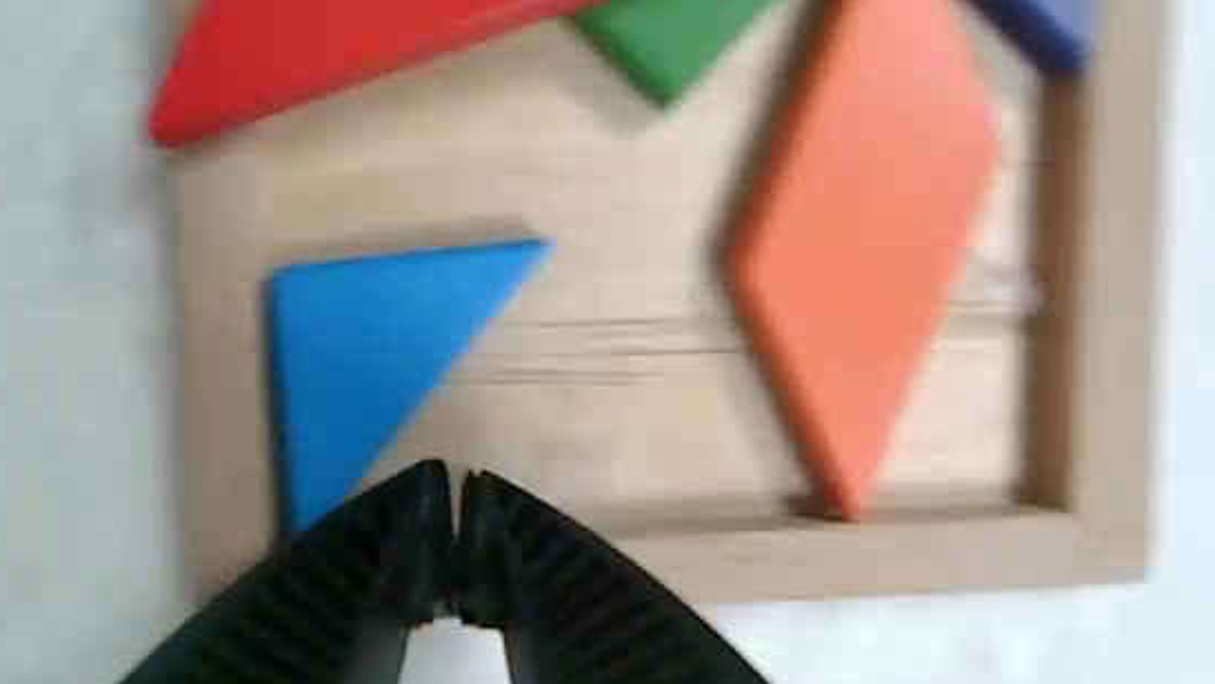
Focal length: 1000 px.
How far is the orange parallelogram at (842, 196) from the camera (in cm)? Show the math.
True span: about 3.0 cm
Edges: (754, 162), (969, 247)
Span in pixels = sqrt((969 - 754)^2 + (247 - 162)^2) = 231 px
Depth = focal length * true span / span in pixels = 1000 * 3.0 / 231 = 13.0 cm
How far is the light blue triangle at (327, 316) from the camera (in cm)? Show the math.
True span: about 2.6 cm
Edges: (273, 271), (425, 398)
Span in pixels = sqrt((425 - 273)^2 + (398 - 271)^2) = 198 px
Depth = focal length * true span / span in pixels = 1000 * 2.6 / 198 = 13.1 cm
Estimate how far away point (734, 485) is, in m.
0.137
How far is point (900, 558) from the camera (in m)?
0.132
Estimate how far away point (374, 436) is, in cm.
13.3
